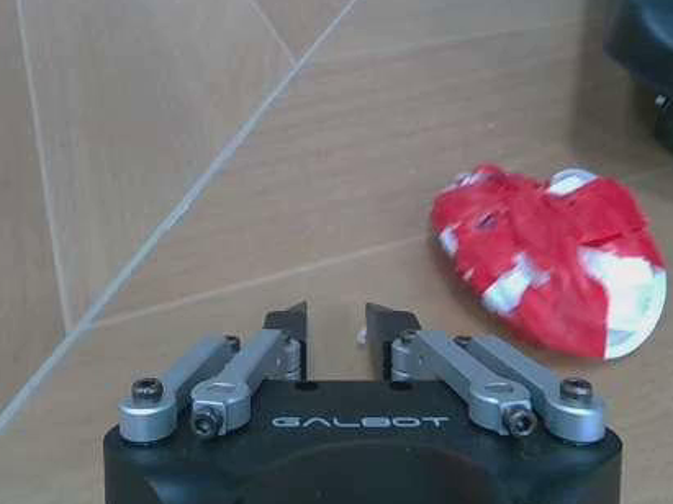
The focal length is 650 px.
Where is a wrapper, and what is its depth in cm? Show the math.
Position in the image: (547, 259)
Endpoints: (448, 257), (666, 268)
Size in the image = sqrt((666 - 448)^2 + (268 - 257)^2) = 218 px
True size ≈ 7.7 cm
Distance from the camera = focal length * true size / size in the image = 650 * 7.7 / 218 = 23.0 cm
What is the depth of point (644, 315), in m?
0.22
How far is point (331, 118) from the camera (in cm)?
32.7
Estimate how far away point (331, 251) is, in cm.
26.1
